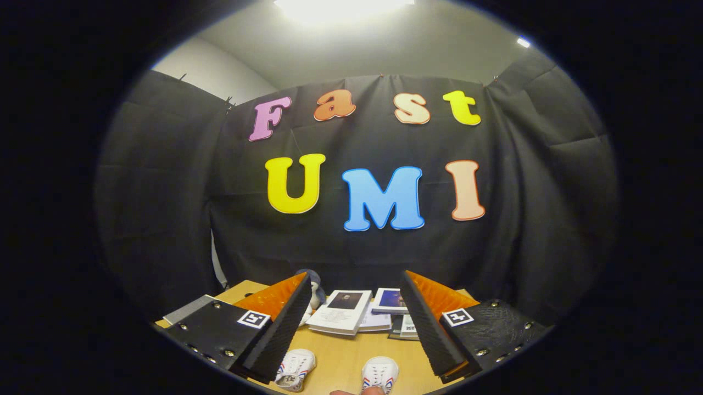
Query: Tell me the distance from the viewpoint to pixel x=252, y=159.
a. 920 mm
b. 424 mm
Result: a
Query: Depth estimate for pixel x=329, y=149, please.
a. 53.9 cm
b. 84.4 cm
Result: b
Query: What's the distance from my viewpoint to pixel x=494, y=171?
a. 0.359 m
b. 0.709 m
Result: b
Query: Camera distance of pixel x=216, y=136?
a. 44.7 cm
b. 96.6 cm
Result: b
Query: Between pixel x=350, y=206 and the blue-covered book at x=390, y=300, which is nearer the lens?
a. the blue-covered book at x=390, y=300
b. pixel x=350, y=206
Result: a
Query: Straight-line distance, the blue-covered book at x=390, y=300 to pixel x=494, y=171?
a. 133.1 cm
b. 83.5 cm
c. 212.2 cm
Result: b
